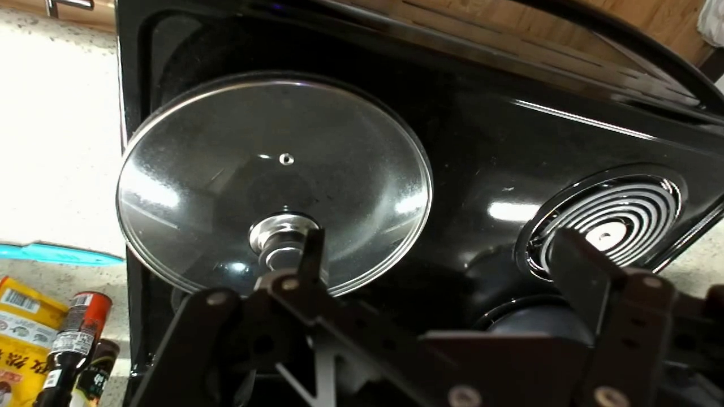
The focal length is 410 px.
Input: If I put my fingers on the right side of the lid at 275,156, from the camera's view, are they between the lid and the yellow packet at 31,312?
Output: no
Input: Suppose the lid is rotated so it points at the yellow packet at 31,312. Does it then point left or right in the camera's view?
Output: left
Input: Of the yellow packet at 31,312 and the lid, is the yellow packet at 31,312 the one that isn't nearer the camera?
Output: yes
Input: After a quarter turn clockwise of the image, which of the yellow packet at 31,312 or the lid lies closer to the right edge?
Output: the lid
